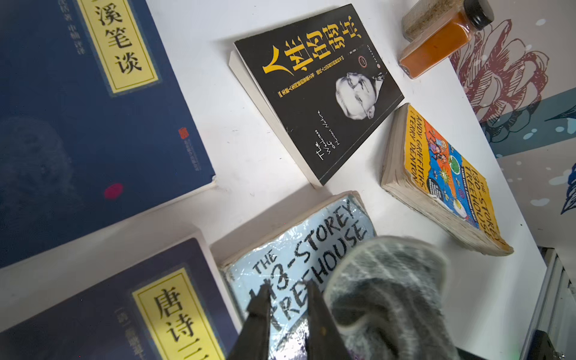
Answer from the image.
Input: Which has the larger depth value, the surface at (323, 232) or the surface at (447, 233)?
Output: The surface at (447, 233)
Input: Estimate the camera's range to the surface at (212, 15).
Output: 202 mm
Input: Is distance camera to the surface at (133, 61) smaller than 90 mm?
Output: No
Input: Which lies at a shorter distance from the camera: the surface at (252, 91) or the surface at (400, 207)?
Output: The surface at (252, 91)
